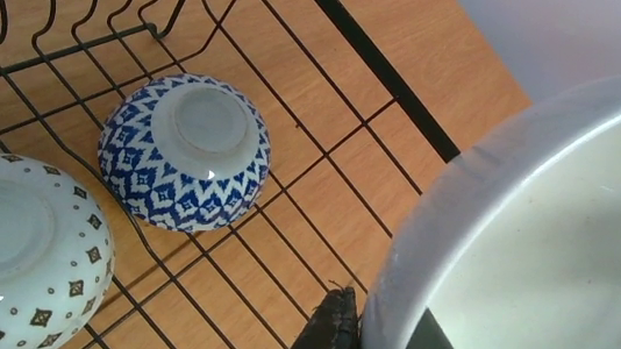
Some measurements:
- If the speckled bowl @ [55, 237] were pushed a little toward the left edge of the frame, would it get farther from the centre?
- yes
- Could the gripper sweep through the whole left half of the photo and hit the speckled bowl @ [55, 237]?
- yes
